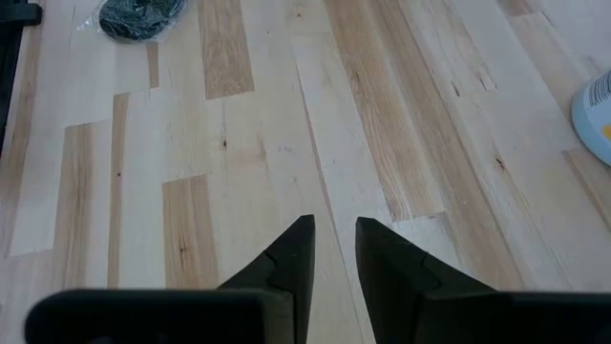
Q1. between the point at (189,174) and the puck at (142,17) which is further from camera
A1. The puck at (142,17)

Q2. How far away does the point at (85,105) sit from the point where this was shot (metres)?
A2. 0.291 m

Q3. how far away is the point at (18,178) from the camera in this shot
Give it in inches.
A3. 10.5 in

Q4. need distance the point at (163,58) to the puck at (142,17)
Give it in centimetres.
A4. 5.3 cm

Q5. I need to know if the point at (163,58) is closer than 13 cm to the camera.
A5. No

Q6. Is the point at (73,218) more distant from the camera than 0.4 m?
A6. No

